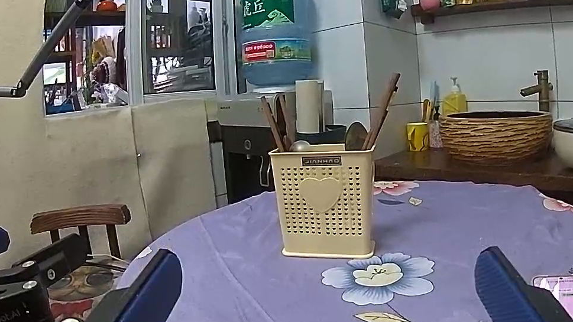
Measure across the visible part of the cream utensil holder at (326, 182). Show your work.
Actual size ~ 13.2 cm
Edges: (276, 201), (371, 201)
Size in the image = 371 - 276 = 95 px
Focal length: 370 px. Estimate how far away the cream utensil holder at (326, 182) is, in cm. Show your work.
Distance = focal length * actual size / size in the image = 370 * 13.2 / 95 = 51.4 cm
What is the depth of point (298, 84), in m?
1.122
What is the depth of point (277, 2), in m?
1.153
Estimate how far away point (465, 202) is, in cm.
67.7
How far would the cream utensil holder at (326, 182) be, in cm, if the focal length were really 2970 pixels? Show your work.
Distance = focal length * actual size / size in the image = 2970 * 13.2 / 95 = 412.7 cm
